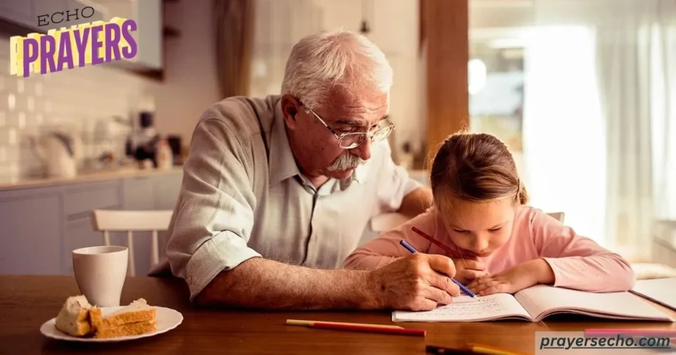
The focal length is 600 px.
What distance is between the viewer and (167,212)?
2.03m

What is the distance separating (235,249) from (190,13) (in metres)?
5.08

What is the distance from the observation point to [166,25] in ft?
19.0

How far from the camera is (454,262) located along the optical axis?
134 centimetres

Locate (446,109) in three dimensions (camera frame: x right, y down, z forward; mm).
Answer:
(590, -367, 3283)

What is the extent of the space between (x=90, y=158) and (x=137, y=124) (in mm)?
931

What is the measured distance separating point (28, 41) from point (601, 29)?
15.5 ft

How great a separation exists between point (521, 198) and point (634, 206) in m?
4.22

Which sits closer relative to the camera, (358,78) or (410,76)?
(358,78)

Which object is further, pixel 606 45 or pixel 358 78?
pixel 606 45

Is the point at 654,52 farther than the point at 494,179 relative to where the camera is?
Yes

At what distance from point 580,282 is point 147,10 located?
4106mm

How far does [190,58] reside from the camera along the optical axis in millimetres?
5820

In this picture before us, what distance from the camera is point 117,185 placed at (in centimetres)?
353

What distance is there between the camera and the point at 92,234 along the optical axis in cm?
326

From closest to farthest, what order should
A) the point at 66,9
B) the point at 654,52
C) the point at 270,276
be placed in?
the point at 270,276 → the point at 66,9 → the point at 654,52

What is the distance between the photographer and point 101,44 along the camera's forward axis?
5.87 feet

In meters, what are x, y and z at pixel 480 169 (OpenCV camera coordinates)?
(0.31, -0.02, 1.33)

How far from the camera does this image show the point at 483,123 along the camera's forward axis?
21.3 ft

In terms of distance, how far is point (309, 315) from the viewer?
112 cm

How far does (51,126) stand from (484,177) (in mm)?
3103

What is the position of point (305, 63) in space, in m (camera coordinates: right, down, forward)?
(-0.08, -0.28, 1.49)

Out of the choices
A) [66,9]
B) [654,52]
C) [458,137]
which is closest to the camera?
[458,137]
